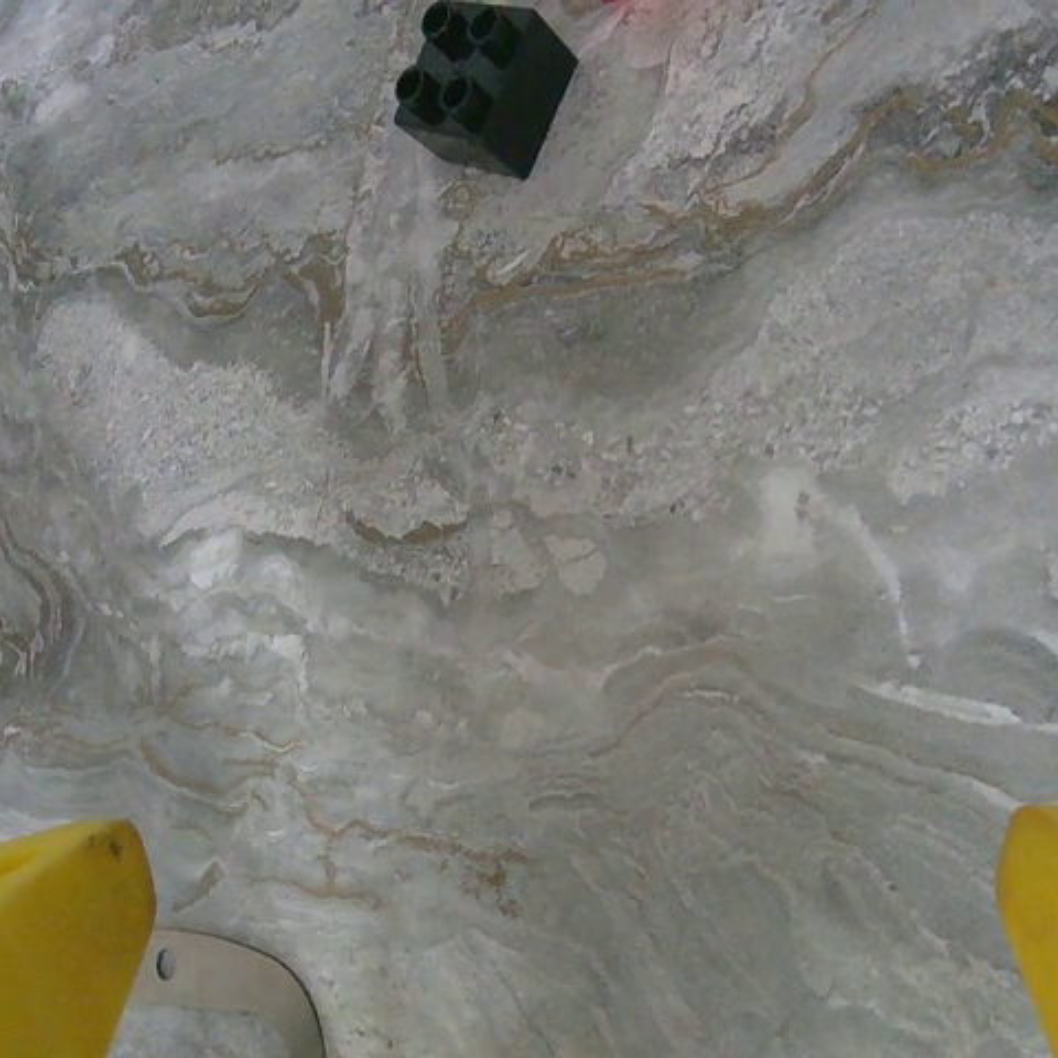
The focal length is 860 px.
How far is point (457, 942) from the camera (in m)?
0.190
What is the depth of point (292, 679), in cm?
22.9
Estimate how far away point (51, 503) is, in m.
0.306
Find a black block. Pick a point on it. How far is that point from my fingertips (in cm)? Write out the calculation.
Where the fingertips would meet: at (576, 856), depth ≈ 9.3 cm
Black block: at (486, 80), depth ≈ 19.7 cm
Ahead = object depth − fingertip depth = 19.7 − 9.3 = 10.4 cm
Right of the fingertips ≈ -2.0 cm
Down from the fingertips ≈ -13.9 cm
Straight-line distance = √(ahead² + right² + down²) = √(10.4² + (-2.0)² + (-13.9)²) = 17.5 cm
